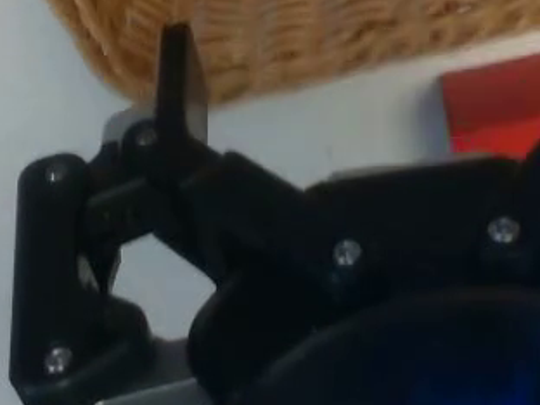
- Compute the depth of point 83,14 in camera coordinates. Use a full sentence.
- Point 83,14 is at a depth of 34.6 centimetres.
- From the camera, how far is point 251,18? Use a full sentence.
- The distance between the lens and point 251,18 is 37.5 centimetres.
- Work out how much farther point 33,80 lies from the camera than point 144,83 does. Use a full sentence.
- The front-to-back separation from point 144,83 back to point 33,80 is 6.9 centimetres.
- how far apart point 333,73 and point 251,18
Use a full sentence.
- The straight-line distance between point 333,73 and point 251,18 is 4.0 centimetres.
